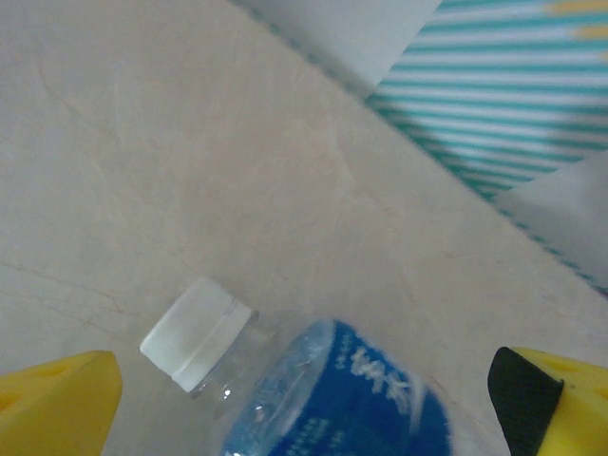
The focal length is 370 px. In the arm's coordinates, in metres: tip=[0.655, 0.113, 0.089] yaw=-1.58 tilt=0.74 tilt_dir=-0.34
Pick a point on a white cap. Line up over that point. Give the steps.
White cap: pixel (197, 332)
Spot straight below the gripper: (261, 349)
Error right in the picture ≈ -0.026 m
Error up in the picture ≈ 0.007 m
Picture right, in the arm's axes = (cos(yaw), sin(yaw)) = (cos(-1.58), sin(-1.58)) = (-0.009, -1.000)
Picture up, in the arm's axes = (-sin(yaw), cos(yaw)) = (1.000, -0.009)
Move = error right × picture right + error up × picture up = -0.026 × (-0.009, -1.000) + 0.007 × (1.000, -0.009) = (0.007, 0.026) m
Goal = tip + move = (0.655, 0.113) + (0.007, 0.026) = (0.662, 0.139) m
Distance to move = √(0.007² + 0.026²) = 0.027 m
Lined up before moving (within 0.02 m)? 0.027 ≥ 0.02, so no
